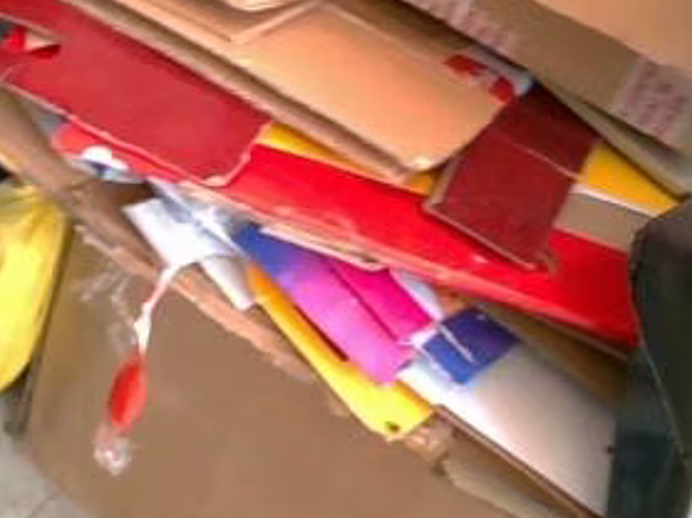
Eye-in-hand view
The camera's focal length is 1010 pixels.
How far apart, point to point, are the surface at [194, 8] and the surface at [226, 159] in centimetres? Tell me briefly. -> That's roughly 9.4 centimetres.
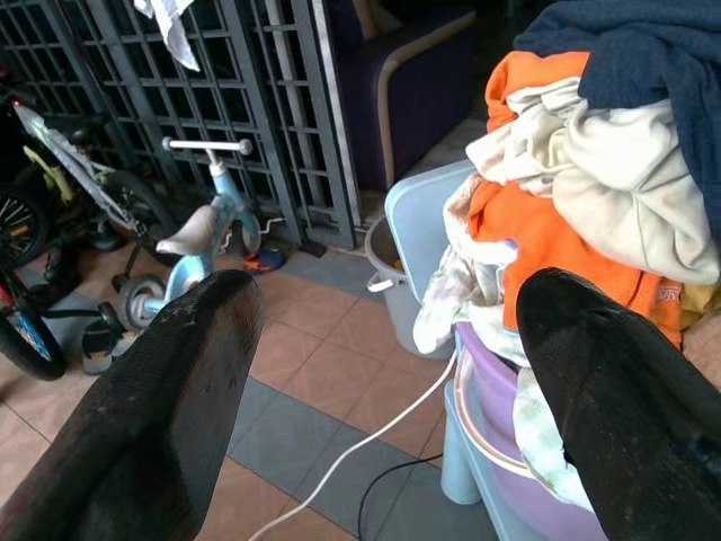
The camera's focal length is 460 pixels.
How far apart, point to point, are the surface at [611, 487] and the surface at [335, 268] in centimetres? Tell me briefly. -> That's roughly 132.0 centimetres.
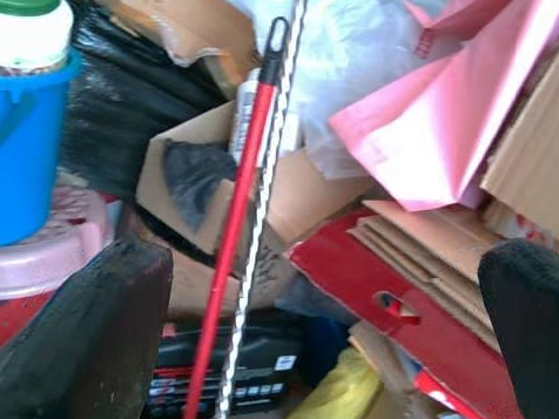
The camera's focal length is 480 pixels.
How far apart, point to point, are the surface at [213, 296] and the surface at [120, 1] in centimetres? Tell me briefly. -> That's roughly 47.3 centimetres.
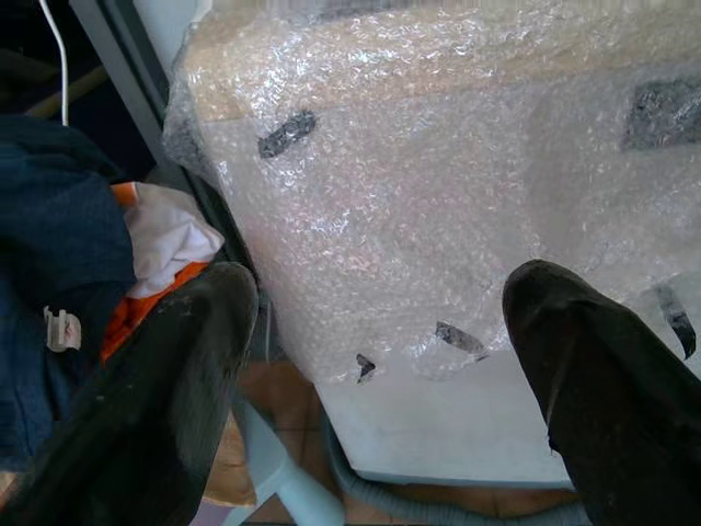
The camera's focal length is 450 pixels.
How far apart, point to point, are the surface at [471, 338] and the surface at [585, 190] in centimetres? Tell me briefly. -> That's roughly 14.9 centimetres.
